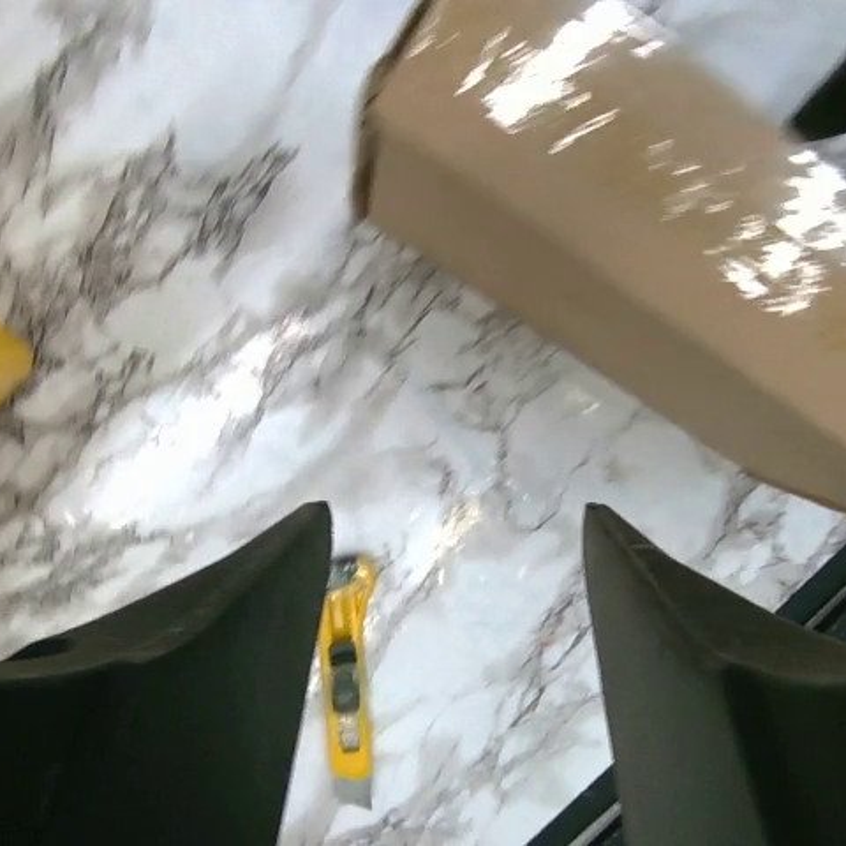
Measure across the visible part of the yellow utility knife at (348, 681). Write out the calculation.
Physical span ≈ 2.4 cm
Edges: (322, 681), (366, 682)
Span in the image = √((366 − 322)² + (682 − 681)²) = 44 px
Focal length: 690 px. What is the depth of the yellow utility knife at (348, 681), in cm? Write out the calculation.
Distance = focal length × physical span ÷ span in the image = 690 × 2.4 ÷ 44 = 37.6 cm
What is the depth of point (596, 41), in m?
0.17
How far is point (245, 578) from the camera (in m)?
0.10
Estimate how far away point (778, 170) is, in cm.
18.1
